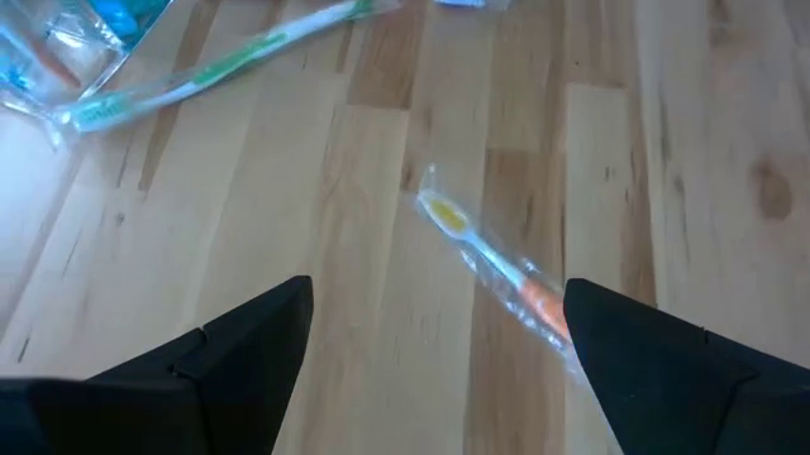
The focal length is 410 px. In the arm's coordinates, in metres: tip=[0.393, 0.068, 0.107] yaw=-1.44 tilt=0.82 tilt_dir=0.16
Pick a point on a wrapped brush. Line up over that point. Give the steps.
Wrapped brush: pixel (494, 263)
Going straight down, the gripper lands at: (437, 358)
Offset right in the image ≈ 0.030 m
Offset up in the image ≈ 0.044 m
Image right, in the arm's axes = (cos(yaw), sin(yaw)) = (cos(-1.44), sin(-1.44)) = (0.130, -0.991)
Image up, in the arm's axes = (-sin(yaw), cos(yaw)) = (0.991, 0.130)
Move = offset right · image right + offset up · image up = 0.030 · (0.130, -0.991) + 0.044 · (0.991, 0.130) = (0.048, -0.024) m
New position = tip + move = (0.393, 0.068) + (0.048, -0.024) = (0.441, 0.044) m
Distance to move = √(0.048² + (-0.024)²) = 0.054 m
Lined up before moving (within 0.02 m)? 0.054 ≥ 0.02, so no
